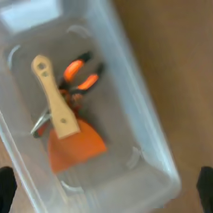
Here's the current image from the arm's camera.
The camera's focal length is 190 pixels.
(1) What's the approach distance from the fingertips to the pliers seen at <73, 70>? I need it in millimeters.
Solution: about 271 mm
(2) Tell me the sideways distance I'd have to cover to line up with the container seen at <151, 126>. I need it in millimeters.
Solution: right: 89 mm
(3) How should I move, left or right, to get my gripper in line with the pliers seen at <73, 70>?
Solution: left
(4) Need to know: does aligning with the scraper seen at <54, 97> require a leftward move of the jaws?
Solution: yep
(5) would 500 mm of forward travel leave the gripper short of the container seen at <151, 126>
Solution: nope
